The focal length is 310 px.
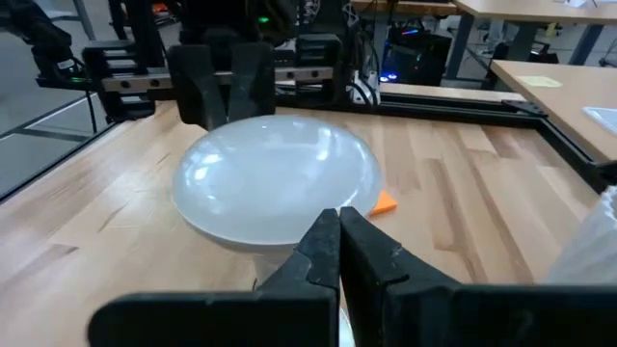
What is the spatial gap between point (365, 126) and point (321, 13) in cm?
19.4

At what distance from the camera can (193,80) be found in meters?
0.214

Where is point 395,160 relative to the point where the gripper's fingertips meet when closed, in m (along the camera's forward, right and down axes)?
(0.337, 0.116, -0.034)

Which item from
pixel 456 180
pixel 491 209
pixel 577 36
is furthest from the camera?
pixel 577 36

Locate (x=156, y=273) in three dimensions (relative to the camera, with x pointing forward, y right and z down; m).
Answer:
(0.283, -0.137, 0.093)

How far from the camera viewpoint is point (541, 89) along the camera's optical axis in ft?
2.318

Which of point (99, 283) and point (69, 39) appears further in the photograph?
point (69, 39)

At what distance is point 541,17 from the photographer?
1487 millimetres

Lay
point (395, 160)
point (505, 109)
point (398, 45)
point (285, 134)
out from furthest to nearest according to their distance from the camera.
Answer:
1. point (398, 45)
2. point (505, 109)
3. point (395, 160)
4. point (285, 134)

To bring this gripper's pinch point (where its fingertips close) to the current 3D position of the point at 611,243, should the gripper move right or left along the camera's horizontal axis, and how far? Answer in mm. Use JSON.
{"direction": "right", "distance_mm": 162}

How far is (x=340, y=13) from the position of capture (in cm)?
49.1

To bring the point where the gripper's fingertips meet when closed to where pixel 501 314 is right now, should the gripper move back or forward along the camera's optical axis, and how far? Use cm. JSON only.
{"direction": "back", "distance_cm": 7.5}

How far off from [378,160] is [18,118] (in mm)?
2600

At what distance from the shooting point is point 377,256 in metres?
0.069

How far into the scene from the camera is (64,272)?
28.2 centimetres

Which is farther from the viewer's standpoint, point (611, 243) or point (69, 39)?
point (69, 39)

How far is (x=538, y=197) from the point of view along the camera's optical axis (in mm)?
383

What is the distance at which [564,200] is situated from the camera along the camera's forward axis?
0.380 metres

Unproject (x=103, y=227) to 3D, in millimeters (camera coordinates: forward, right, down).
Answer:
(327, -215, 60)

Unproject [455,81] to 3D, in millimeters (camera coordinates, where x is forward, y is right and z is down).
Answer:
(2567, 1229, -745)

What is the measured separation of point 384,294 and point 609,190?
0.232m

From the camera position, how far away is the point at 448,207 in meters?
0.366

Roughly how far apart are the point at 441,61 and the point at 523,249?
213.5 cm

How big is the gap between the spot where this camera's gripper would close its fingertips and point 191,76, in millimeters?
162

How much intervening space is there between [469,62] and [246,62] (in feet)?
10.608

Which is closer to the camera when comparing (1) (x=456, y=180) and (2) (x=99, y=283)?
(2) (x=99, y=283)

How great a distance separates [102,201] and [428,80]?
7.282ft
